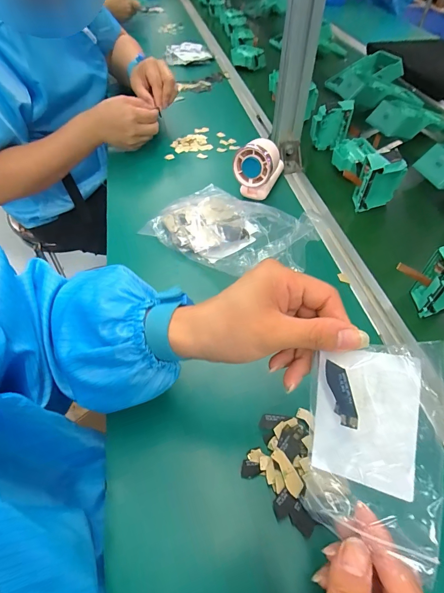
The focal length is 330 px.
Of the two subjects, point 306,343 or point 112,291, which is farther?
point 112,291

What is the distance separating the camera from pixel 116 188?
0.62 m

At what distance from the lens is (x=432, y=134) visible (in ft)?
2.26

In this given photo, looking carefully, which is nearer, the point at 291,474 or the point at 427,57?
the point at 291,474

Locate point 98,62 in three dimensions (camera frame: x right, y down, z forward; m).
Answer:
(-0.245, -0.462, 0.671)

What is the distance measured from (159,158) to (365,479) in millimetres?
604

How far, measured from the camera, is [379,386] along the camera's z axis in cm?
20.2

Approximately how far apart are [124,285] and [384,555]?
231 millimetres

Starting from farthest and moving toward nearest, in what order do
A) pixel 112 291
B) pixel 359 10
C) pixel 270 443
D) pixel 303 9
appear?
pixel 359 10, pixel 303 9, pixel 270 443, pixel 112 291

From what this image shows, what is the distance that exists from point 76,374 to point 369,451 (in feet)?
0.68

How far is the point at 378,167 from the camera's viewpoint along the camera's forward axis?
0.48 m

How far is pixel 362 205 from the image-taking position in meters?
0.53

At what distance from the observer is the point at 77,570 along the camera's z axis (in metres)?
0.20

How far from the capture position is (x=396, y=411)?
0.19 metres

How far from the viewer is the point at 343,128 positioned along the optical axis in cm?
62.6

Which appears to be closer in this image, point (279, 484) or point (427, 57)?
point (279, 484)

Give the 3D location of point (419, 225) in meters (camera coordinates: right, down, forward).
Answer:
(0.359, -0.129, 0.614)

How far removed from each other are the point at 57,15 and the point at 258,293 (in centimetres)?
65.4

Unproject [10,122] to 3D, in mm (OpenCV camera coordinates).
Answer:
(-353, -288, 562)

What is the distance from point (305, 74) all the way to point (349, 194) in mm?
201

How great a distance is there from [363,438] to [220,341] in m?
0.11

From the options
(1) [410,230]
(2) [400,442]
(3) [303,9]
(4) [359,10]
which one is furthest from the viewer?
(4) [359,10]

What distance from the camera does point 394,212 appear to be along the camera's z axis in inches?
24.79
